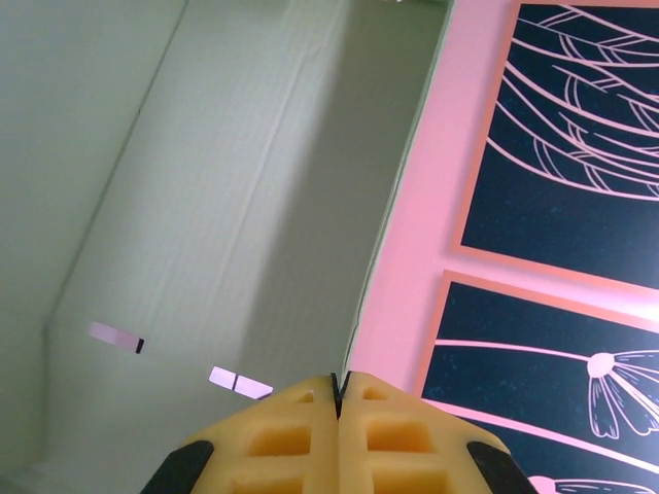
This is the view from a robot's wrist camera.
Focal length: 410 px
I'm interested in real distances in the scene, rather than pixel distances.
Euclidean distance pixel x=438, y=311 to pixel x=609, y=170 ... 9 inches
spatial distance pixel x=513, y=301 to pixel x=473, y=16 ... 14 inches
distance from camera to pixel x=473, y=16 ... 20 inches
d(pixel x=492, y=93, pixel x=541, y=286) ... 9 inches
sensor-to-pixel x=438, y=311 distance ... 18 inches
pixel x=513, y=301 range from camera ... 18 inches
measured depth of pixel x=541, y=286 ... 17 inches
